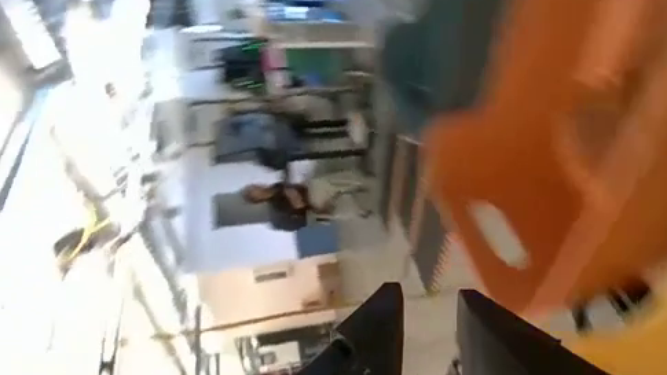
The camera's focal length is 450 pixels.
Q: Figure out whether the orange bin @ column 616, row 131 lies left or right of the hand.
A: Right.
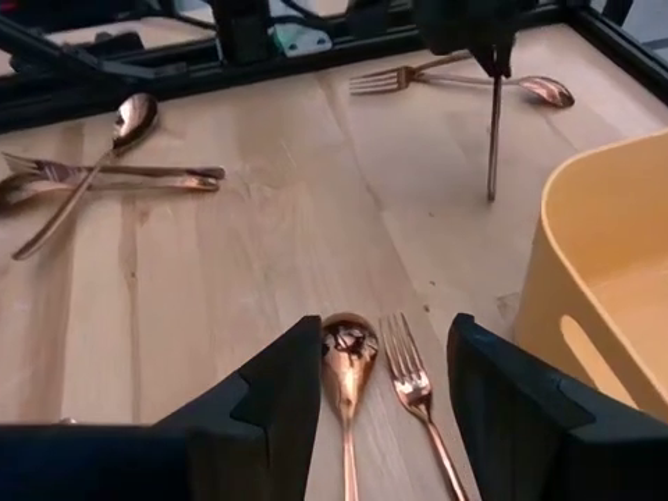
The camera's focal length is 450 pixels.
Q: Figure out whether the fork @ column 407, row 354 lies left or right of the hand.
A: Right.
